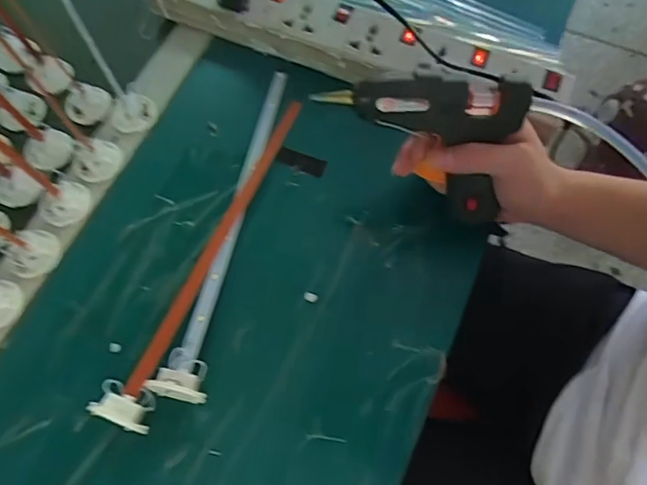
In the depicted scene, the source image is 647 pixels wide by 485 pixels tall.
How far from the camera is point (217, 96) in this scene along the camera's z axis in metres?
0.455

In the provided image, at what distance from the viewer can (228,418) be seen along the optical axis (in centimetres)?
34.8

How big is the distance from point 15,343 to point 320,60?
334 mm

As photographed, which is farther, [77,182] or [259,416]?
[77,182]

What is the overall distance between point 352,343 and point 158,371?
0.139 metres

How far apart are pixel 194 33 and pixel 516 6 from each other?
1.021ft

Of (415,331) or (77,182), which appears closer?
(415,331)

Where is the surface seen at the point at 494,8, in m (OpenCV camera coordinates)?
(0.165, -0.226, 0.485)

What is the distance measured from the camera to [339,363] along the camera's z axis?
36.8 centimetres

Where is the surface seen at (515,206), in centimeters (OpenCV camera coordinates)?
(14.2, -2.7, 37.1)

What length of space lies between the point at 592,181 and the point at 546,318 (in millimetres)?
223

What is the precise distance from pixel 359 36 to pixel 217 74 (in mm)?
136

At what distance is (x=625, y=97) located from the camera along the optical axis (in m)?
1.175

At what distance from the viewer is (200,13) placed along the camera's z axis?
45.6cm

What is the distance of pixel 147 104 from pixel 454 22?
0.943 ft

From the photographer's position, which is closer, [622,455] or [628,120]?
[622,455]

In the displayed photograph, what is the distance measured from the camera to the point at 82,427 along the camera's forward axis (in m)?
0.347

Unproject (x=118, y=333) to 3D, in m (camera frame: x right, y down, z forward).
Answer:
(-0.151, 0.067, 0.369)

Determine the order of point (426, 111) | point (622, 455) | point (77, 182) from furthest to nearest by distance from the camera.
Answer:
point (77, 182) > point (622, 455) > point (426, 111)

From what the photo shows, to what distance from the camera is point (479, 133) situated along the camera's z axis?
0.332 m

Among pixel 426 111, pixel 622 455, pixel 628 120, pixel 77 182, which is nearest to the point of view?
pixel 426 111

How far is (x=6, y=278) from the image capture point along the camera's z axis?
0.386m

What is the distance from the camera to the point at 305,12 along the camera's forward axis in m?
0.444
